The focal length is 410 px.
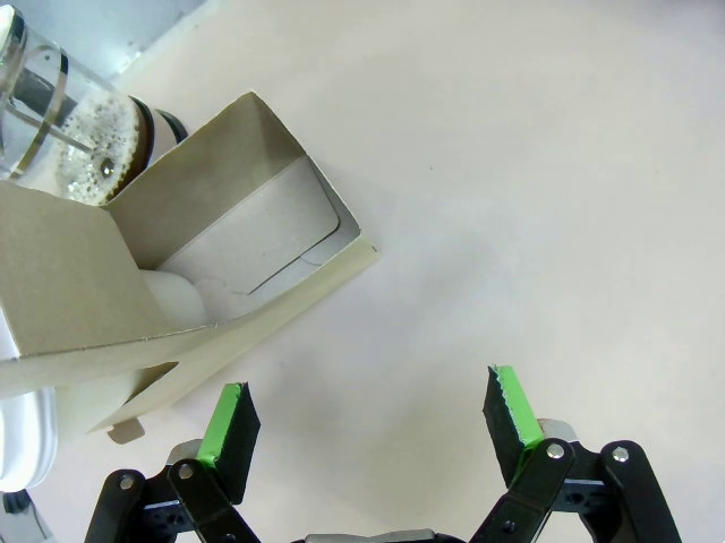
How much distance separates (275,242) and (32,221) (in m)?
0.156

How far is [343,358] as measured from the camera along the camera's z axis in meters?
0.243

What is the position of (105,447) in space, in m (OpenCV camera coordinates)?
(-0.206, 0.137, 0.265)

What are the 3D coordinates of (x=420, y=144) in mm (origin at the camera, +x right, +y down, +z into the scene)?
(37, -84, 247)

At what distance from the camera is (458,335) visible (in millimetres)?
234

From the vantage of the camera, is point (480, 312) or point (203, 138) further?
point (480, 312)

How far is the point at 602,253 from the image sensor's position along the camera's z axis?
0.224m

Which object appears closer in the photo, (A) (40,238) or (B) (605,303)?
(A) (40,238)

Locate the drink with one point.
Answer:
(91, 153)

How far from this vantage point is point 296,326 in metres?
0.249

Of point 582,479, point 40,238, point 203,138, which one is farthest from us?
point 203,138

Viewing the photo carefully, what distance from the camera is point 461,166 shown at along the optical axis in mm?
242

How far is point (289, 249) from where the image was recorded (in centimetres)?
25.4

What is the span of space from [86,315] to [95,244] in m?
0.048

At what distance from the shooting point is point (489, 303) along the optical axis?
0.233m

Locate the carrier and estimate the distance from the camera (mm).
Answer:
(227,232), 261 mm

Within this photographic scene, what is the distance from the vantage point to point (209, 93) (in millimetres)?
274

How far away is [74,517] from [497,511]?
15.72 inches

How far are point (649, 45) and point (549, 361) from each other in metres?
0.258
